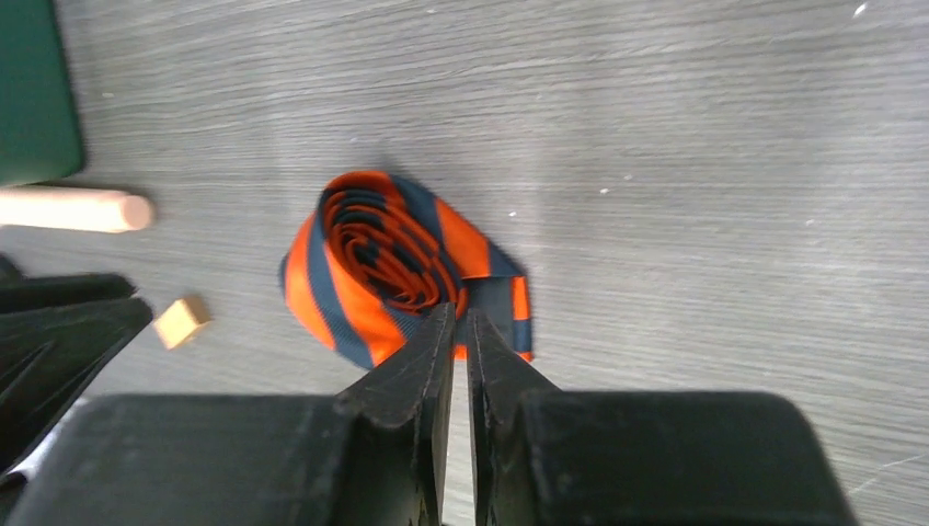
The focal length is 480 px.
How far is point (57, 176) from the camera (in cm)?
36.0
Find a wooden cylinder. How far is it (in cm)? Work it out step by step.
Pixel: (76, 208)
Opposite edges: (74, 229), (77, 189)
Span in pixels = √((77 - 74)² + (229 - 189)²) = 40 px
Actual span ≈ 3.1 cm
Depth = focal length · actual span / span in pixels = 480 · 3.1 / 40 = 37.2 cm
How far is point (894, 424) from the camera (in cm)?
18.9
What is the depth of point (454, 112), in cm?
23.0
